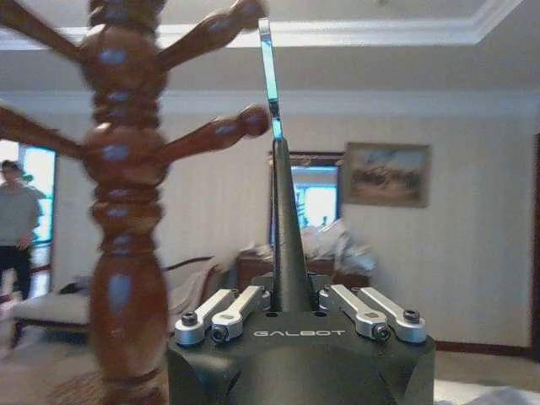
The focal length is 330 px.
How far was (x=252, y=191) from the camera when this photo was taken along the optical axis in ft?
11.242

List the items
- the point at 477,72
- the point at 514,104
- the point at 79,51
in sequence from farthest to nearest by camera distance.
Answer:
the point at 514,104
the point at 477,72
the point at 79,51

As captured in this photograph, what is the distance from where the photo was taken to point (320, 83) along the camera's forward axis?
10.298ft

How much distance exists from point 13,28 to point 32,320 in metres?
3.383

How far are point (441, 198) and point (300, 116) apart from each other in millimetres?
1614

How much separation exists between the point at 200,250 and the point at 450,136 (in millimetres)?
2764

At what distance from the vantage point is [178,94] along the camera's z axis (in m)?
3.511

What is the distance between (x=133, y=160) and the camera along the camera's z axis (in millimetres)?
309

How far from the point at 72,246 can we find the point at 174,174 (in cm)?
139.6

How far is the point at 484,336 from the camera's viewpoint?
3.194 meters

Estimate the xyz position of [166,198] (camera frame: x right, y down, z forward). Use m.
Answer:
(-1.098, -0.089, 3.479)

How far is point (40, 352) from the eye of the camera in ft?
9.309

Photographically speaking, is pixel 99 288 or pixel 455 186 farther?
pixel 455 186

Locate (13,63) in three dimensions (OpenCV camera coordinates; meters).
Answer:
(-2.289, -1.271, 2.920)

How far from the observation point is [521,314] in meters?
3.160

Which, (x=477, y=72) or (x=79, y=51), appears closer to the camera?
(x=79, y=51)

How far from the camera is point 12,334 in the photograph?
2.868m
